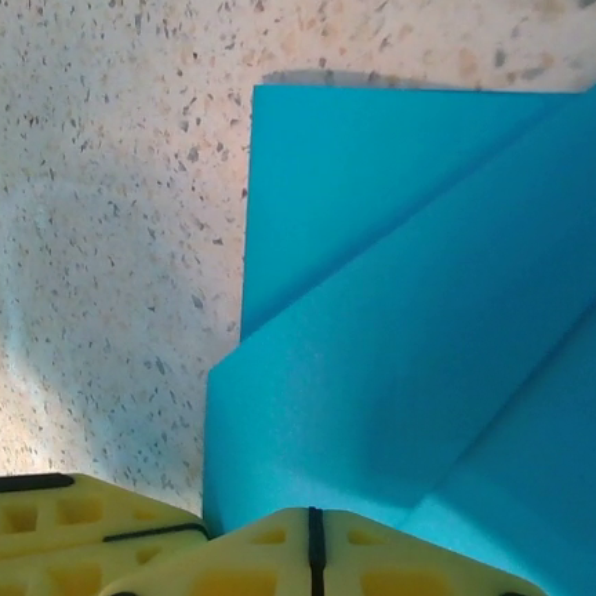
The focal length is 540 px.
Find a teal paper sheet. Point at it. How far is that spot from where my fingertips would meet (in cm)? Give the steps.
Where the fingertips would meet: pixel (317, 537), depth ≈ 9.3 cm
Teal paper sheet: pixel (349, 403), depth ≈ 10.2 cm
Forward = object depth - fingertip depth = 10.2 - 9.3 = 0.9 cm
Right of the fingertips ≈ 0.6 cm
Down from the fingertips ≈ -2.2 cm
Straight-line distance = sqrt(forward^2 + right^2 + down^2) = sqrt(0.9^2 + 0.6^2 + (-2.2)^2) = 2.5 cm
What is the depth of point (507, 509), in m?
0.090
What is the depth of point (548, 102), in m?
0.076
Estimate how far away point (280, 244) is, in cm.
11.3
